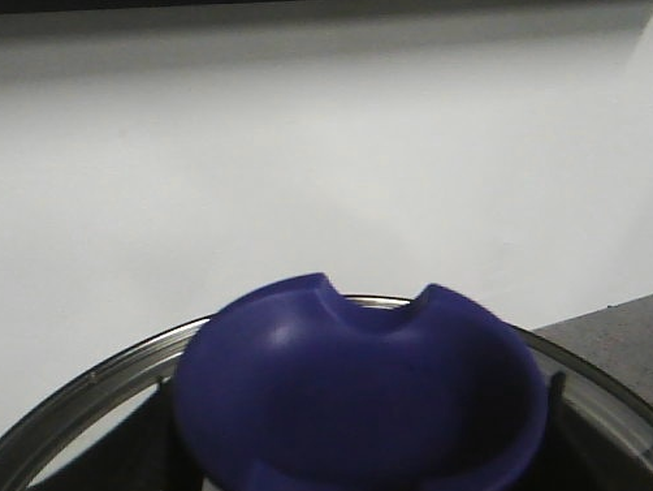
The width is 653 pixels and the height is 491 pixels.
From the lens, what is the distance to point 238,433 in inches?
3.70

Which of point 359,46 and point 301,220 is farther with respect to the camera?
point 301,220

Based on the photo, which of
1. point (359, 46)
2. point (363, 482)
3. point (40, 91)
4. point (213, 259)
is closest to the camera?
point (363, 482)

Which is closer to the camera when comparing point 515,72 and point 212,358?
point 212,358

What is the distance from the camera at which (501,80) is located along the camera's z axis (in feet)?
1.35

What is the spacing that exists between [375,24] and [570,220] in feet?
0.81

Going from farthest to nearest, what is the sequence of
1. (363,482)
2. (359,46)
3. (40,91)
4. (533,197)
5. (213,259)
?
1. (533,197)
2. (213,259)
3. (359,46)
4. (40,91)
5. (363,482)

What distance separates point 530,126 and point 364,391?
377 millimetres

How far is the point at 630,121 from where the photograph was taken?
1.553 ft

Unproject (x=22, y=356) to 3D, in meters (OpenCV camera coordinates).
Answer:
(-0.173, 0.063, 0.380)

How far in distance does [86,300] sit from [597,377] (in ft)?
0.95

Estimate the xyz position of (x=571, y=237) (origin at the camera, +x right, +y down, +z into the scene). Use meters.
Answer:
(0.201, -0.006, 0.517)

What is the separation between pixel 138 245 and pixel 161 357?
20.2 centimetres

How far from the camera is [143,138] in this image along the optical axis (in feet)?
1.11

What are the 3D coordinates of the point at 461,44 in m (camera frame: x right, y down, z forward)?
(0.082, -0.122, 0.386)

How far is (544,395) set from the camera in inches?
3.67

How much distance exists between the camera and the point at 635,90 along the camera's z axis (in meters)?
0.46

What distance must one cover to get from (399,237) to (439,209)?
34mm

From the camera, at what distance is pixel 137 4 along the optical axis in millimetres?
252

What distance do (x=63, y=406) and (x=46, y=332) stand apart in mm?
229

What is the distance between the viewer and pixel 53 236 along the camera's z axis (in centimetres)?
34.8

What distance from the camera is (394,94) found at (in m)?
0.38

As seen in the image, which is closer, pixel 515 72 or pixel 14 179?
pixel 14 179
